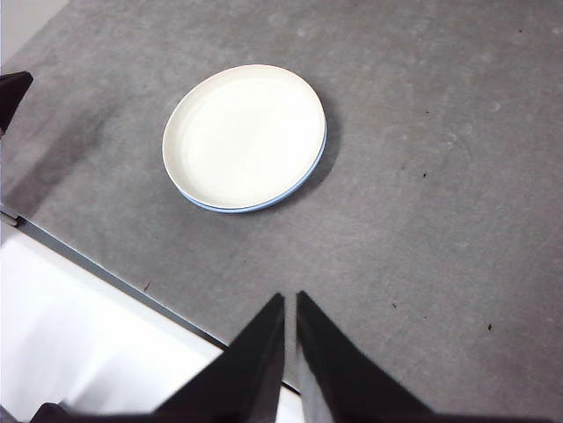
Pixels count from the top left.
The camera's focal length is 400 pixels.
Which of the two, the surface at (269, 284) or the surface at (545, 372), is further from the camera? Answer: It would be the surface at (269, 284).
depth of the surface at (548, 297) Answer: It's 0.352 metres away.
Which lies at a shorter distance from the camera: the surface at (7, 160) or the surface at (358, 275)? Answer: Pretty sure it's the surface at (358, 275).
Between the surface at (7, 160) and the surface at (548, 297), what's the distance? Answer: Around 0.714 metres, point to point.
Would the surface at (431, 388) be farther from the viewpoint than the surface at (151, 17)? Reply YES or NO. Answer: NO
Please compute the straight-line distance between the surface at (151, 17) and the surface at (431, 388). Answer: Best guess: 0.702 metres.
